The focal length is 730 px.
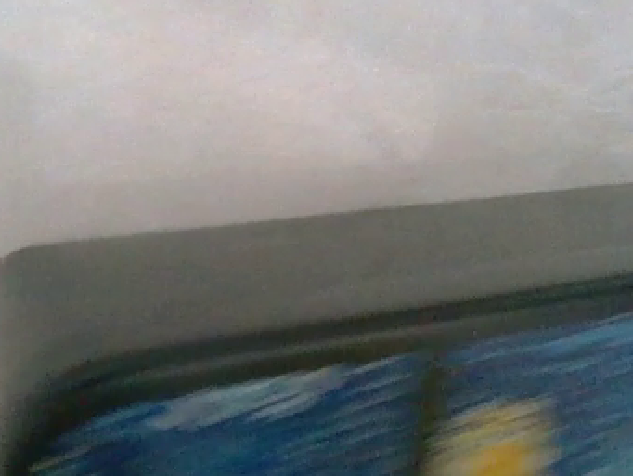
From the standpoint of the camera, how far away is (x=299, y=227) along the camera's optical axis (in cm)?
15.8

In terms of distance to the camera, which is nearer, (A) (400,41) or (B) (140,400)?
(B) (140,400)

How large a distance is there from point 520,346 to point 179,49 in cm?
9.6

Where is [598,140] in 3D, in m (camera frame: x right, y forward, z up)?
(0.074, 0.205, 0.025)

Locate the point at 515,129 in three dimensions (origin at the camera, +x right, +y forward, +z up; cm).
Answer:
(4.9, 19.2, 2.7)

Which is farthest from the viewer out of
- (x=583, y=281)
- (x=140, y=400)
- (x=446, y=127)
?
(x=446, y=127)

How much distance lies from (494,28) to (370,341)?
0.413 feet

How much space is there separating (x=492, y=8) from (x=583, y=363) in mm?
113

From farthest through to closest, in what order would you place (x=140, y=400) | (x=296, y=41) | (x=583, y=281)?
(x=296, y=41)
(x=583, y=281)
(x=140, y=400)

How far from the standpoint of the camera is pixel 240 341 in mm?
75

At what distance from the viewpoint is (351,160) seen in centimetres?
17.3

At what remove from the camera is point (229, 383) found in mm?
73

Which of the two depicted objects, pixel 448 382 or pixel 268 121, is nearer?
pixel 448 382

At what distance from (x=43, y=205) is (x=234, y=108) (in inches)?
1.78

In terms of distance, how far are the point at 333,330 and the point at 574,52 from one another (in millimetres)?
144

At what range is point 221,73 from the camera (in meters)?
0.156

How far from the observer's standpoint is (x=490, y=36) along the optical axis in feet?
0.604

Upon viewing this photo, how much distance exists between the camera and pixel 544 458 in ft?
0.311

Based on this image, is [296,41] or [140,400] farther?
[296,41]

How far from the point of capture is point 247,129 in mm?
160

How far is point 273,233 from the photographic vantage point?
15.4 centimetres

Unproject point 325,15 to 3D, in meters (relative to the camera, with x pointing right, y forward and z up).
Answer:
(0.002, 0.164, 0.048)
